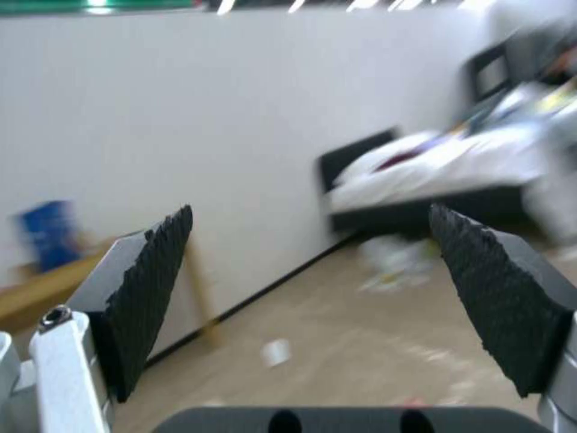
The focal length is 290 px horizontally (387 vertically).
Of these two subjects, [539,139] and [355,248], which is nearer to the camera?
[539,139]

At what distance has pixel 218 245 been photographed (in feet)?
8.647

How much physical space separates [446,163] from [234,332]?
184.0 cm

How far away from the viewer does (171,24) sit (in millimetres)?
2581

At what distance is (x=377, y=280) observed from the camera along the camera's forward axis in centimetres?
216.3

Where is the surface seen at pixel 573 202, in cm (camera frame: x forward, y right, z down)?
(156.5, 153.3, -5.5)

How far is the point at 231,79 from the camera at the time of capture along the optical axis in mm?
2839

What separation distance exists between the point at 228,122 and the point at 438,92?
3.444m

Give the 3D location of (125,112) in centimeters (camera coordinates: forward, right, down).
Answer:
(233.9, -130.9, -63.0)

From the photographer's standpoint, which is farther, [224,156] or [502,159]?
[224,156]

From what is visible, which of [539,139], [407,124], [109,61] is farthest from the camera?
[407,124]

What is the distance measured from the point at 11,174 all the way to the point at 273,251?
2.011 meters

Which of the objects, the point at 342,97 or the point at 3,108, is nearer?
the point at 3,108

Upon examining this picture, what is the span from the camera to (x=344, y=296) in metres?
2.119

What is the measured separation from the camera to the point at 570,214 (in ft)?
5.111

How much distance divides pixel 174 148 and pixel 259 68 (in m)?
1.106

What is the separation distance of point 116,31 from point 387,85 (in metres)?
3.163

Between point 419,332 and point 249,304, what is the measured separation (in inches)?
64.95

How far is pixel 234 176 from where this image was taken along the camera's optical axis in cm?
277.0

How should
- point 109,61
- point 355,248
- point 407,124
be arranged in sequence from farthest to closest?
point 407,124
point 355,248
point 109,61

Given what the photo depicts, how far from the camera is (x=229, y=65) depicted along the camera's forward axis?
2841mm

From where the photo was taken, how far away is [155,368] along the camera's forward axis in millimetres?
2198

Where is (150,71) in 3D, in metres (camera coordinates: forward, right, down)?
(2.460, -1.168, -0.922)
